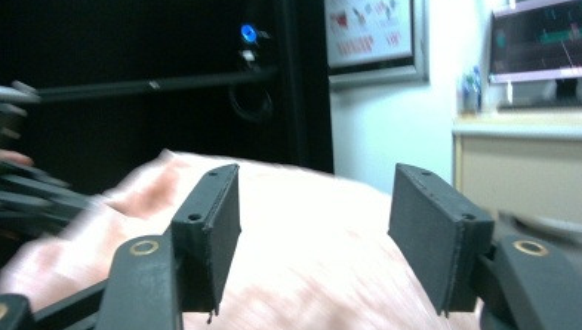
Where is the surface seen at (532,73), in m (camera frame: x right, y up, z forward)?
(1.146, 0.436, 1.525)

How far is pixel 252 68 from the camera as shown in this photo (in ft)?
5.307

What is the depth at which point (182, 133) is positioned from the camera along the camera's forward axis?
1464mm

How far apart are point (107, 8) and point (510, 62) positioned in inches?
70.98

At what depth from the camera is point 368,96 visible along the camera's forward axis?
1725mm

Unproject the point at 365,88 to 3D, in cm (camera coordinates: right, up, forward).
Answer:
(39.5, 41.2, 172.4)

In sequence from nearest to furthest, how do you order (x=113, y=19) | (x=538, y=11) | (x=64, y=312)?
1. (x=64, y=312)
2. (x=113, y=19)
3. (x=538, y=11)

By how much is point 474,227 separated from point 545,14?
1.885 metres

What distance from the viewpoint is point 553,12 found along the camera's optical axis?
1418 millimetres

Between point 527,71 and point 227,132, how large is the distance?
1481 mm

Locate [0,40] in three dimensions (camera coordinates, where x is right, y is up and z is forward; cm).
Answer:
(-92.1, 39.5, 101.4)

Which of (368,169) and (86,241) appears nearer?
(86,241)

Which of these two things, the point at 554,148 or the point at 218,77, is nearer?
the point at 554,148

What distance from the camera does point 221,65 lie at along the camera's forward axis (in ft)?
5.003

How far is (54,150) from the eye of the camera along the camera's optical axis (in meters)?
1.146

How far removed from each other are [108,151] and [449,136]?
146.9 cm

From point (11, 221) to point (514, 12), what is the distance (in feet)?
6.390

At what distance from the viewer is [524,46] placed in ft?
4.984

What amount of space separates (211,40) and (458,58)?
1107mm

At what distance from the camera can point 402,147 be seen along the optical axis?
166.7 cm

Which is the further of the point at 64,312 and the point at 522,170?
the point at 522,170

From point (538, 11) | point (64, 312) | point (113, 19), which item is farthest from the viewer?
point (538, 11)

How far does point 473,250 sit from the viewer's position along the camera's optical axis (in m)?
0.072
